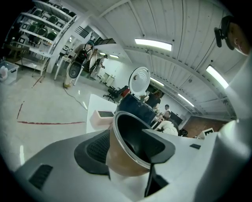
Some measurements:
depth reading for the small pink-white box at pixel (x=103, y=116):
0.3 metres.
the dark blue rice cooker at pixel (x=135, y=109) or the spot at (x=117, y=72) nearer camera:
The dark blue rice cooker at pixel (x=135, y=109).
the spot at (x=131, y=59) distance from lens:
3.5 metres.
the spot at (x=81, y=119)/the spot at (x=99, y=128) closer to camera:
The spot at (x=99, y=128).
